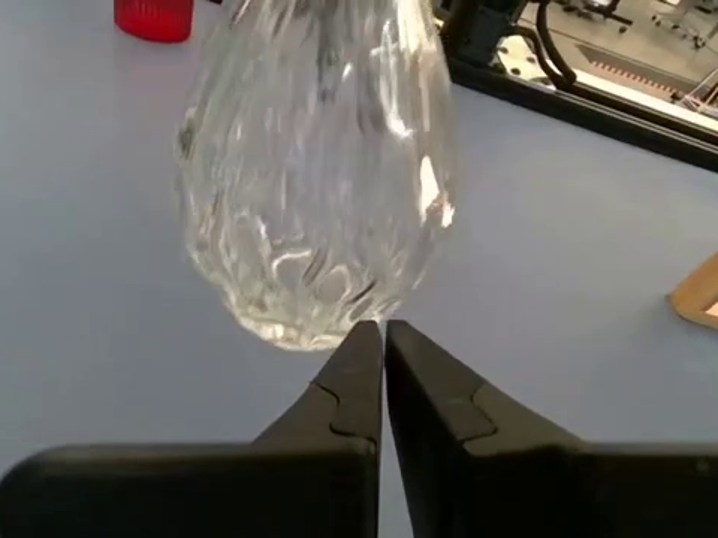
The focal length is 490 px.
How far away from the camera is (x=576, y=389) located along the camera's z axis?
0.23 metres

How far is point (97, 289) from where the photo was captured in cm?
17.4

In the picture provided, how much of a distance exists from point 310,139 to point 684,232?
1.214 feet

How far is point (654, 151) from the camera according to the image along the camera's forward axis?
47.9 centimetres

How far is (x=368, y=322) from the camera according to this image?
0.342 feet

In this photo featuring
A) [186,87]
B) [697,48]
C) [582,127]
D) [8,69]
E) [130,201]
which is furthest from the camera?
[697,48]

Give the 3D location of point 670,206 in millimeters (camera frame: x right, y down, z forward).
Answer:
(248, -50, 404)

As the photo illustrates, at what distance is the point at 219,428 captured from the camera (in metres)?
0.15

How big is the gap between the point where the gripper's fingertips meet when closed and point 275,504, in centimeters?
7.5

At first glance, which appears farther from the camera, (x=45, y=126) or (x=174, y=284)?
(x=45, y=126)

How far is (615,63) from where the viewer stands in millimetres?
3894

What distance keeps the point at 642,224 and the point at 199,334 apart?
328 mm

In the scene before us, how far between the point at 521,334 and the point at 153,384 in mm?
166

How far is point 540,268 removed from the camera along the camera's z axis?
0.927ft

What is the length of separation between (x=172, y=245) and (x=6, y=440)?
3.67 inches

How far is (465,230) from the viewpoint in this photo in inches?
11.18

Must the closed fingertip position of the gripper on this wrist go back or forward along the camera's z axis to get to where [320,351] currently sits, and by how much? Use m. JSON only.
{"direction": "forward", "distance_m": 0.080}

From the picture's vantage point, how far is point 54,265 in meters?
0.17

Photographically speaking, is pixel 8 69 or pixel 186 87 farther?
pixel 186 87

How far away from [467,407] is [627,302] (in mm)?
259

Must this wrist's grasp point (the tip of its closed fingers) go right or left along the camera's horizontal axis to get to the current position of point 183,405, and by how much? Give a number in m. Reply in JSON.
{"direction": "left", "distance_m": 0.061}

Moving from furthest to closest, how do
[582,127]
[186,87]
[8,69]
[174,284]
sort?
1. [582,127]
2. [186,87]
3. [8,69]
4. [174,284]

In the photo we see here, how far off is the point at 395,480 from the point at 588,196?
28.6 centimetres

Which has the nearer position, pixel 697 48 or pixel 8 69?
pixel 8 69

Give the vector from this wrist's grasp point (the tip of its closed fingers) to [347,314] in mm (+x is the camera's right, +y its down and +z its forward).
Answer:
(-6, -6, 13)

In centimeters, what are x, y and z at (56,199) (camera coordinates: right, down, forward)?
(-12.7, -2.9, 19.6)

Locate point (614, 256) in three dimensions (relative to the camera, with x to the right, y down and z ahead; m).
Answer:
(0.161, -0.008, 0.320)
